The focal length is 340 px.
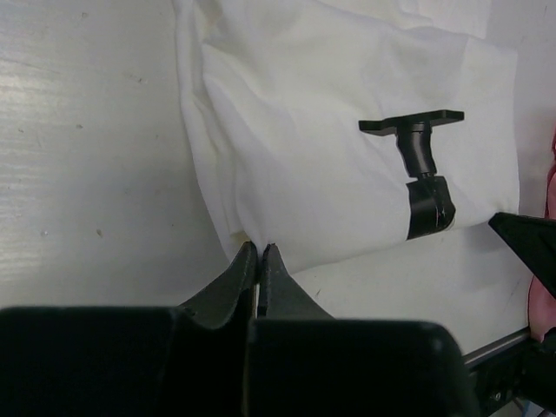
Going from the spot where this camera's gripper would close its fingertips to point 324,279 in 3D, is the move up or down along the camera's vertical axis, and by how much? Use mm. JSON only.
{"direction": "down", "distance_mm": 32}

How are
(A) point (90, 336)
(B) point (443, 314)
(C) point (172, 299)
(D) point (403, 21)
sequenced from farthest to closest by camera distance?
(B) point (443, 314), (D) point (403, 21), (C) point (172, 299), (A) point (90, 336)

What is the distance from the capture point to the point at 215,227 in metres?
0.194

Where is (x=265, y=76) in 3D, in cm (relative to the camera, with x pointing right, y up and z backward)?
(-0.6, 6.9, -17.5)

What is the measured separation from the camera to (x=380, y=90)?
21.3cm

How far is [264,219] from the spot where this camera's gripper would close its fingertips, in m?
0.016

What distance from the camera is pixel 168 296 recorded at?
0.612ft

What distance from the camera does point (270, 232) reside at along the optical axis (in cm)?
15.7

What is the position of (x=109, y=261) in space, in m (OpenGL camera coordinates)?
(-0.083, -0.025, -0.168)

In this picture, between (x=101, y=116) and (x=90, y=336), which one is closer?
(x=90, y=336)

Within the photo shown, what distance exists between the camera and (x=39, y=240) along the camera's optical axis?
0.151 meters

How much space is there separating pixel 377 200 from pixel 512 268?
0.309m

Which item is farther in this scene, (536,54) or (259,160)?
(536,54)

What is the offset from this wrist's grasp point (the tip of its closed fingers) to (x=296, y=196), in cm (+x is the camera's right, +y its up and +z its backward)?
(1.6, 2.5, -1.8)

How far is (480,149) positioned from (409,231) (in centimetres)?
11.6

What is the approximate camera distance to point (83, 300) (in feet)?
0.540

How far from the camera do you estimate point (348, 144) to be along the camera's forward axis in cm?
19.6

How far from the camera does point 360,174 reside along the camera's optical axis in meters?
0.195

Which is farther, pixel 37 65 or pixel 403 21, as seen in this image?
pixel 403 21

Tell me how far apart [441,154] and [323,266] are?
118mm

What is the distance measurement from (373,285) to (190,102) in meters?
0.195

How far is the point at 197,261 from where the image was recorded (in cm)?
19.2

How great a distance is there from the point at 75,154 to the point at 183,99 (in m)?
0.057

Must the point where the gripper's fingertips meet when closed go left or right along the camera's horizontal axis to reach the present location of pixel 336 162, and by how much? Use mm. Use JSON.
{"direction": "right", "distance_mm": 39}

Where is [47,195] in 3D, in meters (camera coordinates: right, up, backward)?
(-0.103, 0.007, -0.150)

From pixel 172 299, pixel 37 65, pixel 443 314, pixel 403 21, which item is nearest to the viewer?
pixel 37 65
